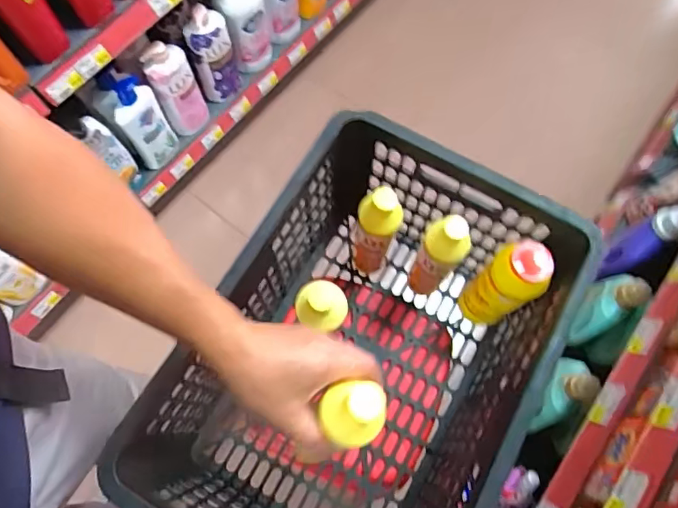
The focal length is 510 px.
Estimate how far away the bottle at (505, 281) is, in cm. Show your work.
Edges: (544, 245), (474, 323)
Real size ≈ 13.9 cm
Size in the image = √((544 - 474)² + (323 - 245)²) = 105 px
Distance from the camera = focal length × real size / size in the image = 510 × 13.9 / 105 = 67.5 cm
